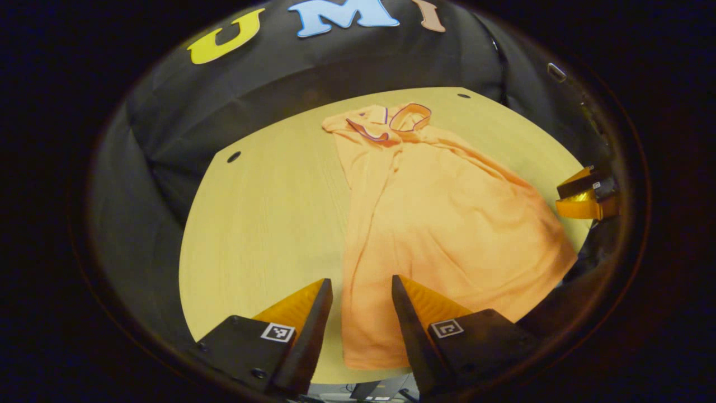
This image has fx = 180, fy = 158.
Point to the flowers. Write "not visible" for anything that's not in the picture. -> not visible
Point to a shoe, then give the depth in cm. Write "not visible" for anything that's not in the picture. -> not visible
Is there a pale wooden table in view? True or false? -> True
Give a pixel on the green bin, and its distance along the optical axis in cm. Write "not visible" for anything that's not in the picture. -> not visible
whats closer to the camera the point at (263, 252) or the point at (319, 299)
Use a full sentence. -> Of the point at (263, 252) and the point at (319, 299), the lower depth value goes to the point at (319, 299).
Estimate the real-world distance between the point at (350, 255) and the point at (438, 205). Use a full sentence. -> Taking depth into account, the point at (350, 255) and the point at (438, 205) are 13.6 cm apart.
